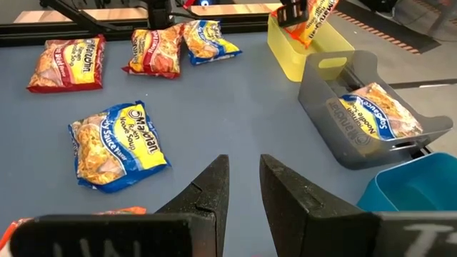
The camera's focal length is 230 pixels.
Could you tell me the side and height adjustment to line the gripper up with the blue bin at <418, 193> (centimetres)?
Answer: 25.6 cm right, 14.3 cm down
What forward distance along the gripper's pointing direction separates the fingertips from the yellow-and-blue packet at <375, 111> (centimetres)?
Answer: 24.5 cm
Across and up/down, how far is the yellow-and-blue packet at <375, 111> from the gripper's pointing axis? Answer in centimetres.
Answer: 21.7 cm right, 4.6 cm down
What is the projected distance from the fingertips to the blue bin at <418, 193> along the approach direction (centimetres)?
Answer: 17.2 cm
